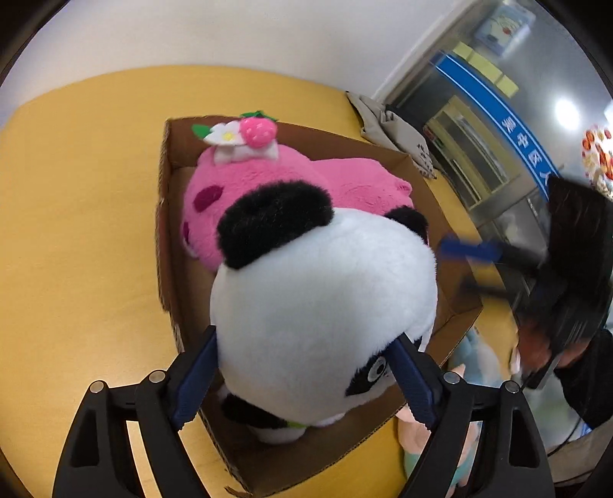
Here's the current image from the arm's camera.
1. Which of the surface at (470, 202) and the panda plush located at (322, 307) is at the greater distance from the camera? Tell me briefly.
The surface at (470, 202) is further away.
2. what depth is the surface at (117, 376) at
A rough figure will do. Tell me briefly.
The camera is 150 millimeters from the surface at (117, 376).
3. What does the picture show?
A gripper is holding a panda plush over a cardboard box that also has a pink plush in it.
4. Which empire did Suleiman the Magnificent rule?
Suleiman the Magnificent ruled the Ottoman Empire.
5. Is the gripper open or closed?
Open, around the panda plush
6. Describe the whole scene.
A black gripper with blue-tinged fingers is around a black and white panda plush in an open cardboard box on a yellow wooden table. A pink plush with a flower and strawberry decoration lies in the box behind it. More soft toys are near the table's edge at the lower right, and another dark gripper or robot arm is blurred on the right.
